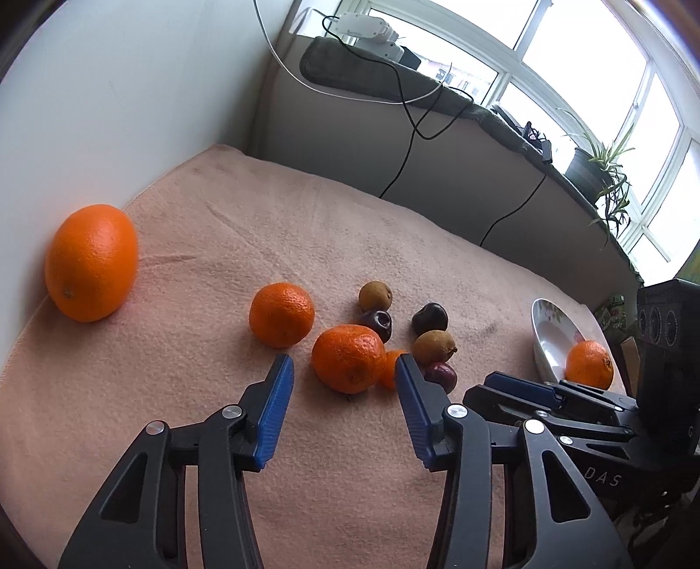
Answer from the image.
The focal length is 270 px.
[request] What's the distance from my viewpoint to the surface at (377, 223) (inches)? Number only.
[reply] 11.4
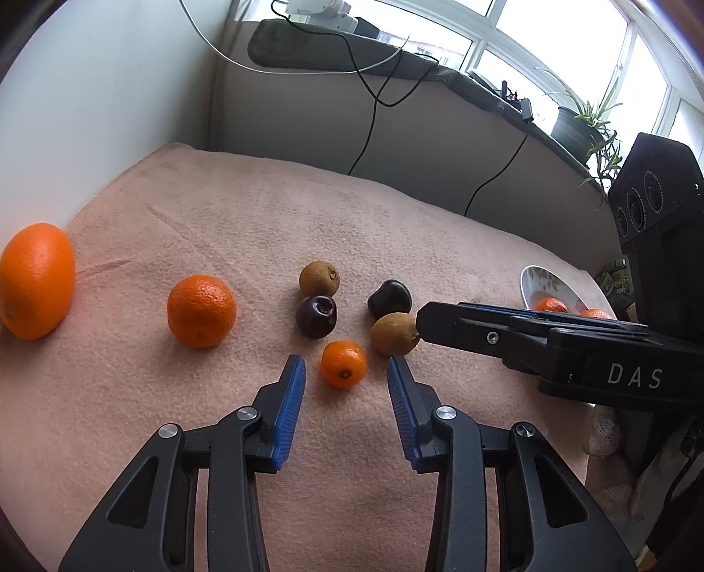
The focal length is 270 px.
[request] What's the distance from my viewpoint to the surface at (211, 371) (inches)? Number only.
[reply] 4.7
